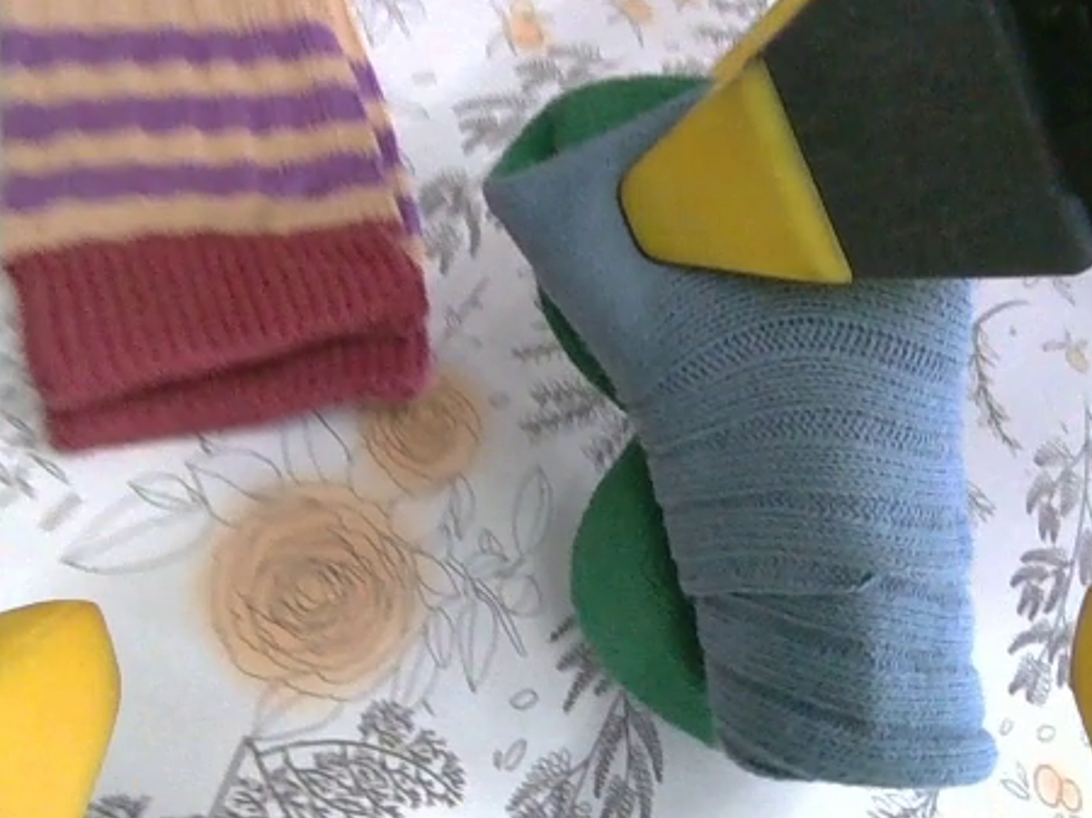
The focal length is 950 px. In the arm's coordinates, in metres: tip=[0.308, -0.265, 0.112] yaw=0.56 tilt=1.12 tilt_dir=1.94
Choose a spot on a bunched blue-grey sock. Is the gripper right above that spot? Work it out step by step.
Bunched blue-grey sock: pixel (828, 489)
Where the gripper would land: (385, 791)
Offset right in the image ≈ 0.049 m
Offset up in the image ≈ 0.033 m
Image right, in the arm's axes = (cos(yaw), sin(yaw)) = (cos(0.56), sin(0.56)) = (0.847, 0.531)
Image up, in the arm's axes = (-sin(yaw), cos(yaw)) = (-0.531, 0.847)
Move = offset right × image right + offset up × image up = 0.049 × (0.847, 0.531) + 0.033 × (-0.531, 0.847) = (0.024, 0.054) m
Target = tip + move = (0.308, -0.265) + (0.024, 0.054) = (0.332, -0.211) m
Length of the move = √(0.024² + 0.054²) = 0.059 m
Lined up (within 0.02 m)? 0.059 ≥ 0.02, so no
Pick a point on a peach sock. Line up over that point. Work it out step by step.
Peach sock: pixel (185, 125)
Where the gripper would land: (385, 791)
Offset right in the image ≈ -0.064 m
Offset up in the image ≈ 0.130 m
Image right, in the arm's axes = (cos(yaw), sin(yaw)) = (cos(0.56), sin(0.56)) = (0.847, 0.531)
Image up, in the arm's axes = (-sin(yaw), cos(yaw)) = (-0.531, 0.847)
Move = offset right × image right + offset up × image up = -0.064 × (0.847, 0.531) + 0.130 × (-0.531, 0.847) = (-0.123, 0.076) m
Target = tip + move = (0.308, -0.265) + (-0.123, 0.076) = (0.185, -0.189) m
Length of the move = √((-0.123)² + 0.076²) = 0.145 m
Lined up before the move (within 0.02 m)? 0.145 ≥ 0.02, so no
